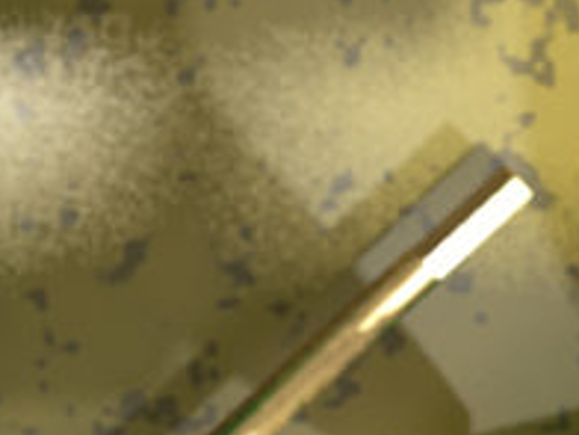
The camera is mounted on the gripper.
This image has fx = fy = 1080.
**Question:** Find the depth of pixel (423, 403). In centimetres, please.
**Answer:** 10.3 centimetres

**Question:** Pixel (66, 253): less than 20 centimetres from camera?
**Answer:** Yes

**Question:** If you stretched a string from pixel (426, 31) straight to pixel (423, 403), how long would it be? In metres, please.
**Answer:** 0.034 metres

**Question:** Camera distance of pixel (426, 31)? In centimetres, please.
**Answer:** 9.4 centimetres

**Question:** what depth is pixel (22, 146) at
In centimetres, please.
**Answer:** 9.1 centimetres

